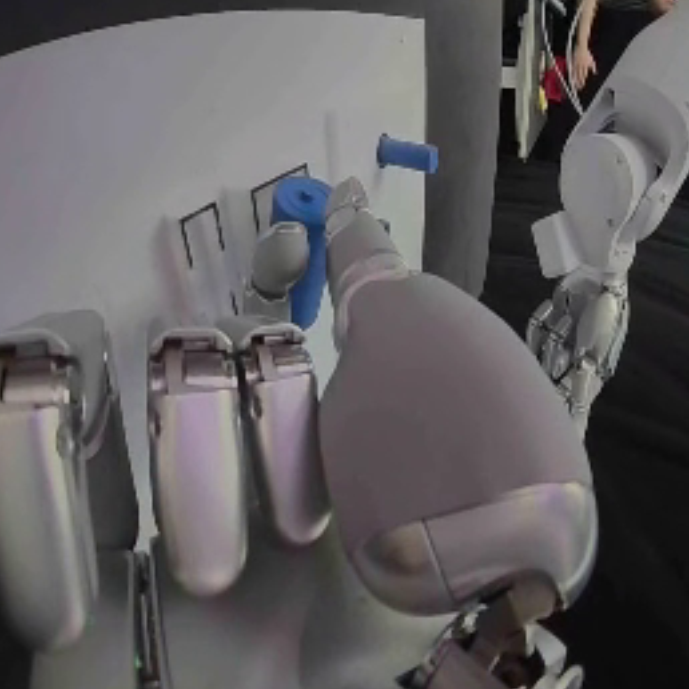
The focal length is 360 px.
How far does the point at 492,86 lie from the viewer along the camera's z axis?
1.723 feet

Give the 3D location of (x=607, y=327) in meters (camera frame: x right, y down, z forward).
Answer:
(0.263, -0.006, 0.307)

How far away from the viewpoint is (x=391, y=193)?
287 millimetres

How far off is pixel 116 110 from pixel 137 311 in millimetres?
65

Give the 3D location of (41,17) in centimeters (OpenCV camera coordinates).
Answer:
(-10.1, -8.2, 7.1)

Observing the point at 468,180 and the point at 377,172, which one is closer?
the point at 377,172

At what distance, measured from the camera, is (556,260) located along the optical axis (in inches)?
11.94

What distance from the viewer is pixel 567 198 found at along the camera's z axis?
290 mm

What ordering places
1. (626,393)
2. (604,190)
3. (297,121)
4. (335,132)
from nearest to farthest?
(297,121) < (335,132) < (604,190) < (626,393)

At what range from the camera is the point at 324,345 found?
258 millimetres

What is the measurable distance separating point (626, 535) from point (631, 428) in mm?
300

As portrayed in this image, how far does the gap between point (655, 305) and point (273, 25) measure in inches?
66.51

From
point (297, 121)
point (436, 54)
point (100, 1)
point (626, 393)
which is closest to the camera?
point (100, 1)

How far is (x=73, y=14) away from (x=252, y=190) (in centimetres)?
10.4

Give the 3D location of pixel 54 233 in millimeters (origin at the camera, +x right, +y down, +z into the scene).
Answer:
(-102, -28, 99)

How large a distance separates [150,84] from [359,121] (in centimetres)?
14.9

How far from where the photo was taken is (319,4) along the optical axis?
0.172 metres

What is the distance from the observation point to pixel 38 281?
0.098 metres

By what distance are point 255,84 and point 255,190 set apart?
1.69 inches

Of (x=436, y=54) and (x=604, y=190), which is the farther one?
(x=436, y=54)

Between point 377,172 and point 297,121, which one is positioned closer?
point 297,121

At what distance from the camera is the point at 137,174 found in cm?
11.9

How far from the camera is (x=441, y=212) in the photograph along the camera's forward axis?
1.399 ft
